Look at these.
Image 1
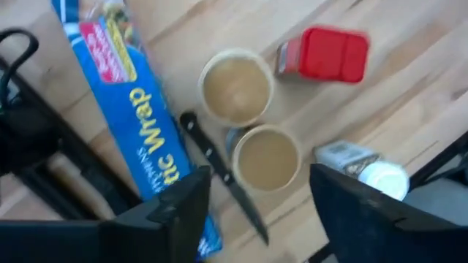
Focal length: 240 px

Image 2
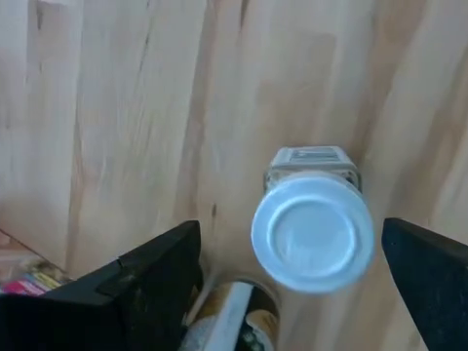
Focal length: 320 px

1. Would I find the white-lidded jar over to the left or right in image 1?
right
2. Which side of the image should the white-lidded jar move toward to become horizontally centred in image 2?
left
